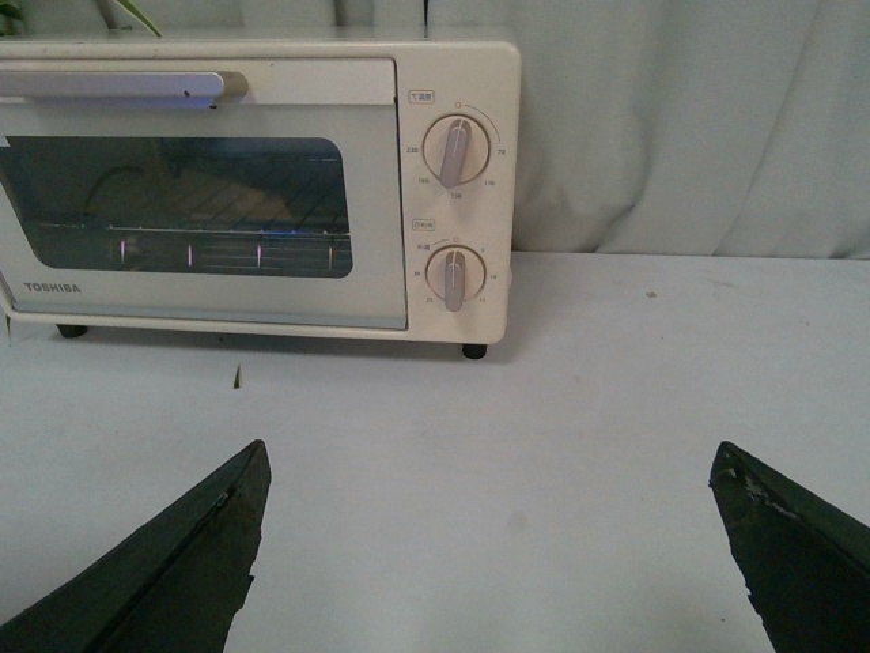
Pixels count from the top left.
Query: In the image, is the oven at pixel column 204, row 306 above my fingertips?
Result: Yes.
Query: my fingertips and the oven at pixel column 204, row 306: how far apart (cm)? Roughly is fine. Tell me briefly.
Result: approx 32 cm
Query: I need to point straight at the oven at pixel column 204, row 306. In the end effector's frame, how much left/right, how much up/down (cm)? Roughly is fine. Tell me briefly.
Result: Move 17 cm left and 10 cm down.
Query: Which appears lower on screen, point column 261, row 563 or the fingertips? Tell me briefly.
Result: In the picture, point column 261, row 563 appears lower than the fingertips.
